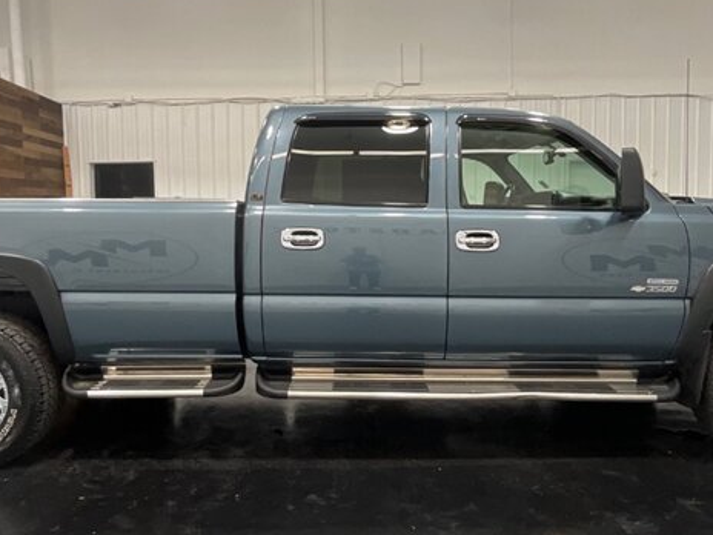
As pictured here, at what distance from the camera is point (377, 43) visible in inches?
304

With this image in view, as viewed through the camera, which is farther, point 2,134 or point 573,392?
point 2,134

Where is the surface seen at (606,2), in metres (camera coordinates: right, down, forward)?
(3.53, -3.77, 7.69)

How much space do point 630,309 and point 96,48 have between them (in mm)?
7873

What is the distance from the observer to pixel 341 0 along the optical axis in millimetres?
7636

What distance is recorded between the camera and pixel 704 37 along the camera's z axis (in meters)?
7.76

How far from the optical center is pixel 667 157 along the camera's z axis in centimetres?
787

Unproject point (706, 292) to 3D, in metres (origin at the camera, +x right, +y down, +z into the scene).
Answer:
(1.71, 0.12, 2.74)

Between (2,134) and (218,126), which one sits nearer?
(2,134)

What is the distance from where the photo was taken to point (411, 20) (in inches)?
303

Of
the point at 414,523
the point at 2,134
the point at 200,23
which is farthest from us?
the point at 200,23

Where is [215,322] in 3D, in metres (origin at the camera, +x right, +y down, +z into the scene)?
(-0.70, 0.26, 2.70)

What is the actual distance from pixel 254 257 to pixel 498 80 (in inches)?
249

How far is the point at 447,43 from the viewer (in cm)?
774

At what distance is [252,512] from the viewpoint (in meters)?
2.47

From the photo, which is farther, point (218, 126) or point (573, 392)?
point (218, 126)

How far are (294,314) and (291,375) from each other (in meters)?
0.35

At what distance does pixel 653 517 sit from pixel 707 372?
0.80 m

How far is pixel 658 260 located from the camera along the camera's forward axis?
2736 mm

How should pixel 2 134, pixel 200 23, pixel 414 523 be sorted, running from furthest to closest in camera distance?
pixel 200 23 → pixel 2 134 → pixel 414 523

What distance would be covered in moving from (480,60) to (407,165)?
5.71 meters

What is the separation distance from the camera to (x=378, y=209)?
273 cm

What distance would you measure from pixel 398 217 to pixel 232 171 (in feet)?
18.6
